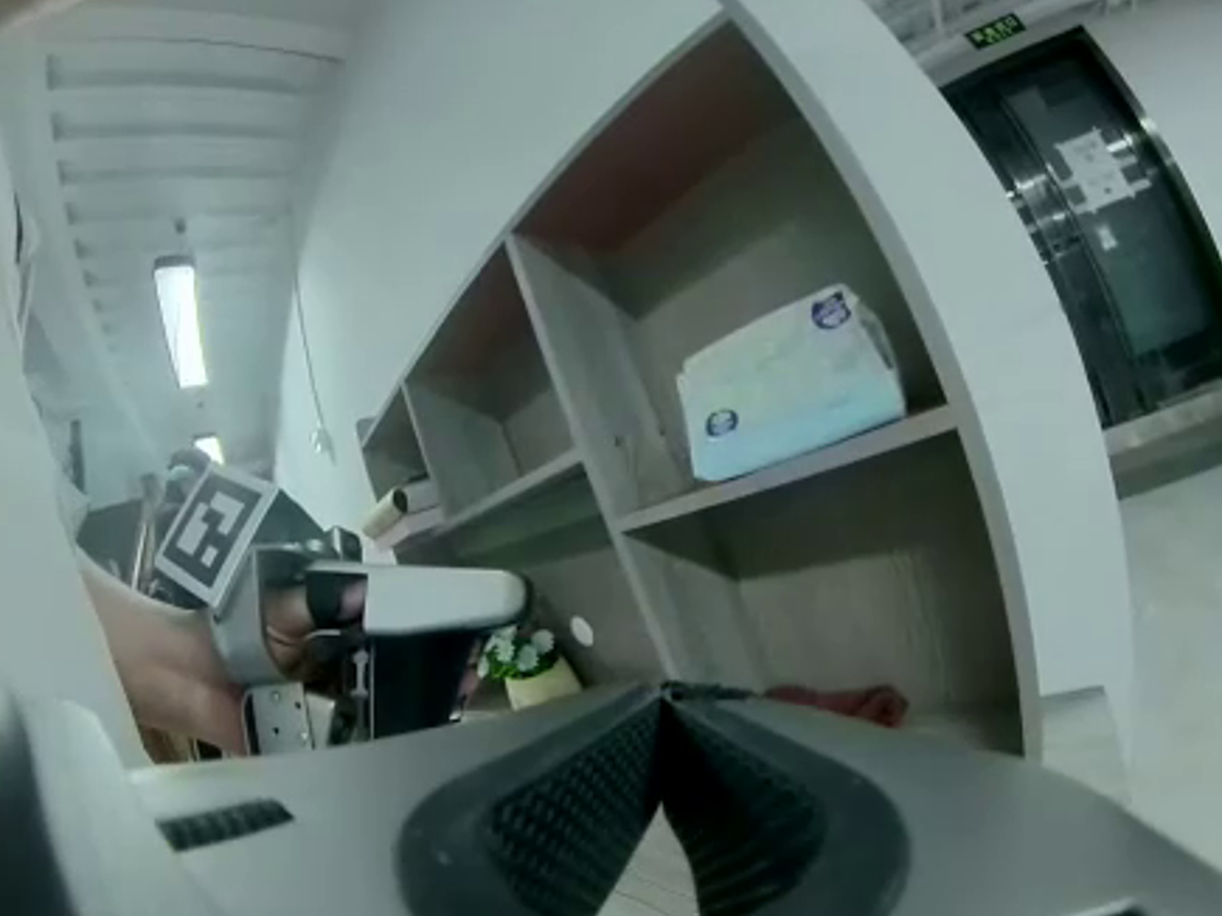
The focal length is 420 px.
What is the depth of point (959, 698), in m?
0.32
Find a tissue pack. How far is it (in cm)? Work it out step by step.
Location: (790, 389)
Endpoints: (684, 419), (890, 344)
Apparent span = √((890 - 684)² + (419 - 344)²) = 219 px
Real span ≈ 13.4 cm
Distance from the camera = focal length · real span / apparent span = 420 · 13.4 / 219 = 25.7 cm
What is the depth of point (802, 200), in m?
0.31
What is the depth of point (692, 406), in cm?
27.8
